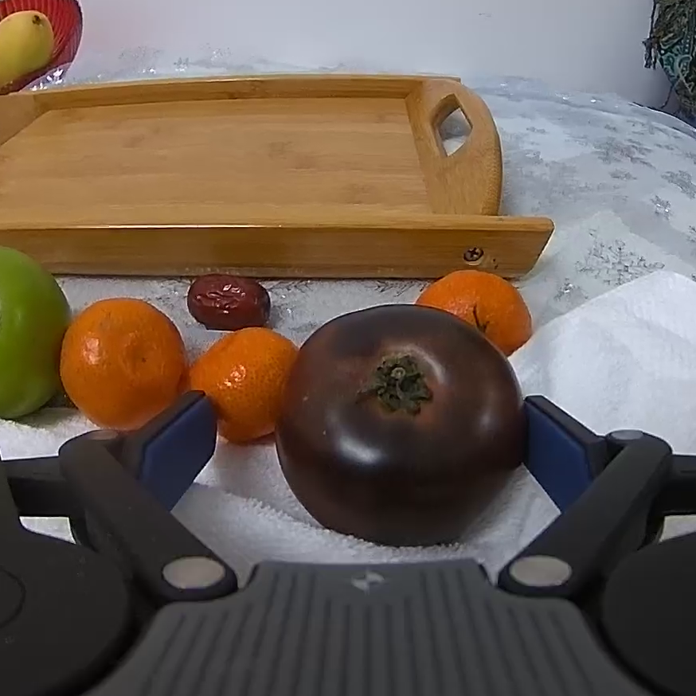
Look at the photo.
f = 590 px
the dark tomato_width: 2.4 inches
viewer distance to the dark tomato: 5.1 inches
